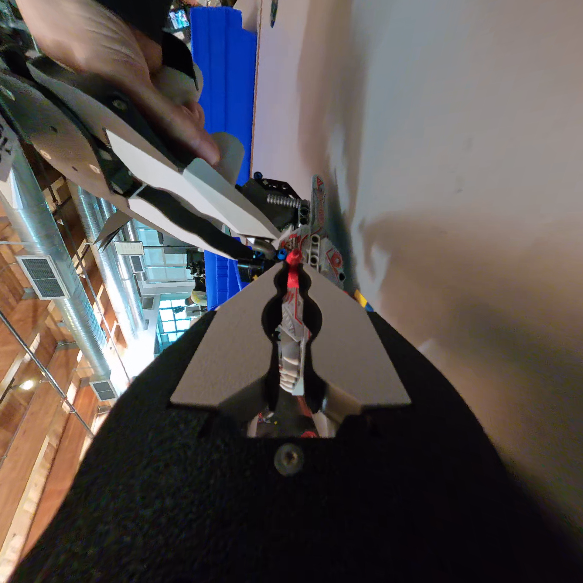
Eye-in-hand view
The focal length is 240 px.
Input: What distance is the spot at pixel x=335, y=357 from the camera at, in inches?
Output: 3.0 inches
Input: When you look at this picture and think about how far things are from the camera, which would you say is nearer, the spot at pixel x=183, y=226 or the spot at pixel x=330, y=191?
Output: The spot at pixel x=183, y=226
Input: How far is the spot at pixel x=456, y=417 from me, looking through this camera, in inches?
Output: 2.4 inches
Input: need distance the spot at pixel x=456, y=417 to the spot at pixel x=437, y=62
I need it in inches.
Output: 5.9 inches
Input: Tell which is farther away: the spot at pixel x=437, y=62 or the spot at pixel x=59, y=404.
Output: The spot at pixel x=59, y=404
Input: Estimate the camera's range to the spot at pixel x=365, y=78. I need it in inches.
Output: 6.3 inches
